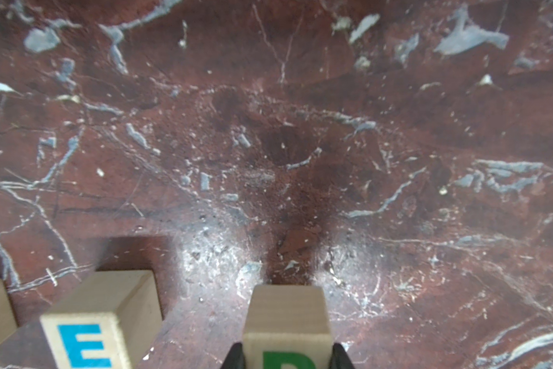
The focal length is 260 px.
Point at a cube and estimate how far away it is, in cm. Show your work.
Position in the image: (288, 341)
Endpoints: (242, 346), (331, 349)
Apparent size = √((331 - 242)² + (349 - 346)²) = 89 px
Physical size ≈ 2.9 cm
Distance = focal length · physical size / apparent size = 260 · 2.9 / 89 = 8.5 cm
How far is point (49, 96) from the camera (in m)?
0.102
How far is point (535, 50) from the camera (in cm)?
9.7
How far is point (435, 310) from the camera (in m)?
0.131
